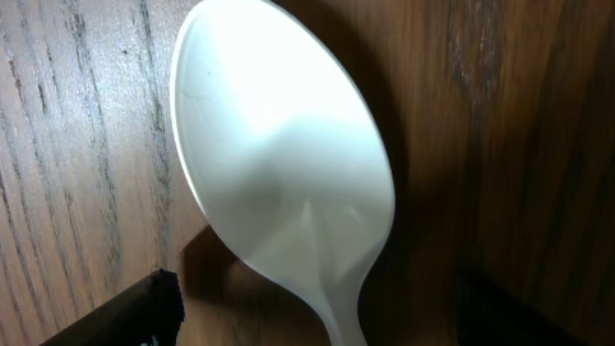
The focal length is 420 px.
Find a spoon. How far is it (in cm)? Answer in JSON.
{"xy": [282, 153], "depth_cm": 8.6}
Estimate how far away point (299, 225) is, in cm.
9.1
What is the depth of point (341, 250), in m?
0.09
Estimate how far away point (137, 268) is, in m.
0.10
